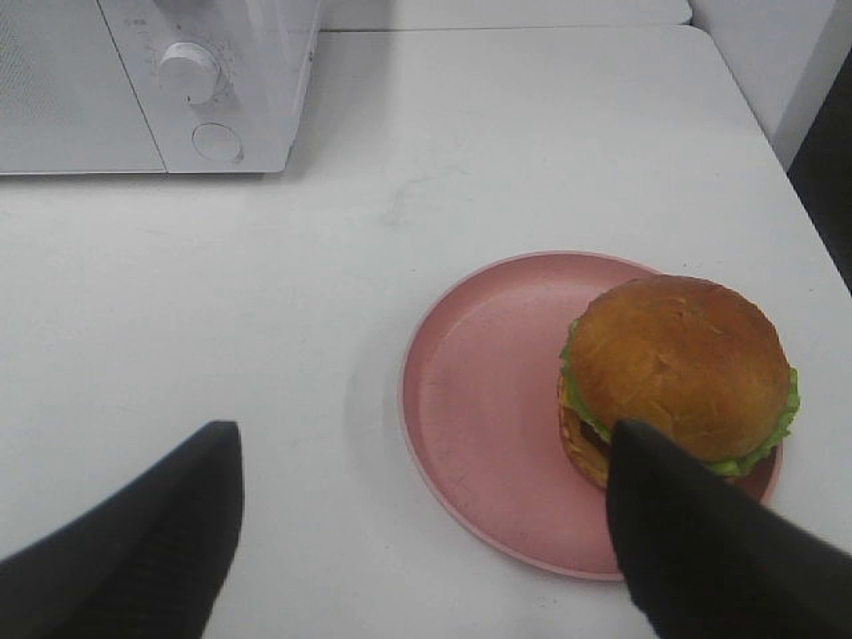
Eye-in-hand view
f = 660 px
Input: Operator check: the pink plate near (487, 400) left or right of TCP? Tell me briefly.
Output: Pretty sure it's right.
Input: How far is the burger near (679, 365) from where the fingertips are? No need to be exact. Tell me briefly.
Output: Approximately 199mm.
